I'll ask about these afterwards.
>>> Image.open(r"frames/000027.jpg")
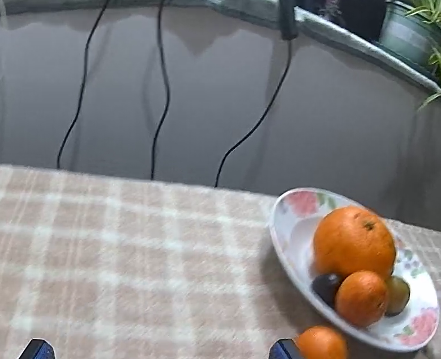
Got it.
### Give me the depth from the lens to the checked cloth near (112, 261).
22.0 cm

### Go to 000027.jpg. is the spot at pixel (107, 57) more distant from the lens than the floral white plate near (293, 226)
yes

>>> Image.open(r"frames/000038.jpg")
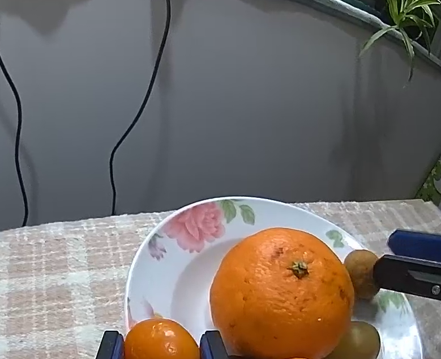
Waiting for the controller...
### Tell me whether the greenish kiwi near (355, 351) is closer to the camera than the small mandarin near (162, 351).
no

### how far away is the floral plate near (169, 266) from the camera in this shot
17.7 cm

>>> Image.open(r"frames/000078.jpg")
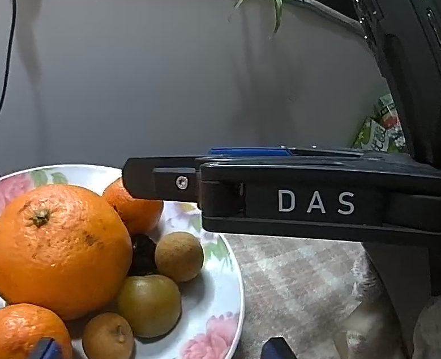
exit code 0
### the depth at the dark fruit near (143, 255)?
18.6 cm

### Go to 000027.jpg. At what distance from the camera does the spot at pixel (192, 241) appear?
26.5 cm

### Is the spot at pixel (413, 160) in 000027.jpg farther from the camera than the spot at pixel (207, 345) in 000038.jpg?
yes

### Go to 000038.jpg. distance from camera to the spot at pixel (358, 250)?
20.6 cm

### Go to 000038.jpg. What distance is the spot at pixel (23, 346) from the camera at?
13.6 cm

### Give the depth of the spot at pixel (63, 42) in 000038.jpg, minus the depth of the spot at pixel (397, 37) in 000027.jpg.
-26.5 cm

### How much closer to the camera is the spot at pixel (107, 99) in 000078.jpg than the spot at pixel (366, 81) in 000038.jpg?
7.6 cm

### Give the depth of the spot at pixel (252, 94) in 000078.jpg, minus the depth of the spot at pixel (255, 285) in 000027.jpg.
31.0 cm

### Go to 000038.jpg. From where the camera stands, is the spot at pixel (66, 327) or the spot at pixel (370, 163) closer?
the spot at pixel (66, 327)

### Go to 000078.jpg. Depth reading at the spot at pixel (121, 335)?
13.8 cm

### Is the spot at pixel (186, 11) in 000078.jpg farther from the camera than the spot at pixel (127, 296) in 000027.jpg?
yes

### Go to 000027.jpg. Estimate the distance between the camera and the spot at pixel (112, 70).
42.0 cm

